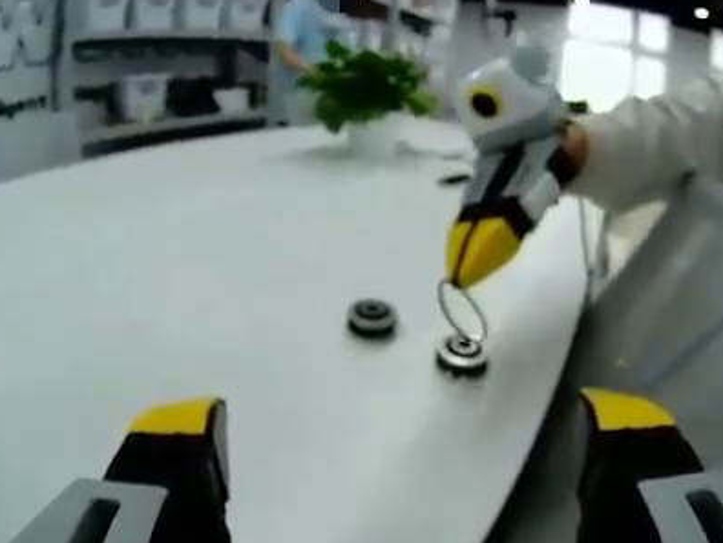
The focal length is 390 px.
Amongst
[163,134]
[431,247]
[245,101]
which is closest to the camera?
[431,247]

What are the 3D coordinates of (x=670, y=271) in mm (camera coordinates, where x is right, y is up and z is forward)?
(264, -10, 256)

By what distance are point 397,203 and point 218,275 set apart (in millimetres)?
359

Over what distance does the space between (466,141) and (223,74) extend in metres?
2.229

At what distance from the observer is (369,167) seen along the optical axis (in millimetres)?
901

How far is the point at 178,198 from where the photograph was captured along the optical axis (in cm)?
63.1

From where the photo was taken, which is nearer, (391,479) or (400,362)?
(391,479)

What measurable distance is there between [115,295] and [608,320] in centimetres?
50.0

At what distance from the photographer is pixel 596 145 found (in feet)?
0.875

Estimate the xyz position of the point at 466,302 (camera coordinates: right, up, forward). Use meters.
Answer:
(0.107, -0.033, 0.389)

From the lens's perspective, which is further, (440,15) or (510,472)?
(440,15)

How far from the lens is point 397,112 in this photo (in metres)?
0.923

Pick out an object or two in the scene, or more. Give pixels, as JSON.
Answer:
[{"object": "ring", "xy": [462, 309]}]

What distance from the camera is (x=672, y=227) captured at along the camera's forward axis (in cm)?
28.4

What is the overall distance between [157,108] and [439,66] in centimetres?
350.5

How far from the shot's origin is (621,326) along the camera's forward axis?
29.4 cm

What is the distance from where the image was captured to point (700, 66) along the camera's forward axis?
2.915 meters

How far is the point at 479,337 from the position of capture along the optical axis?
0.337 metres
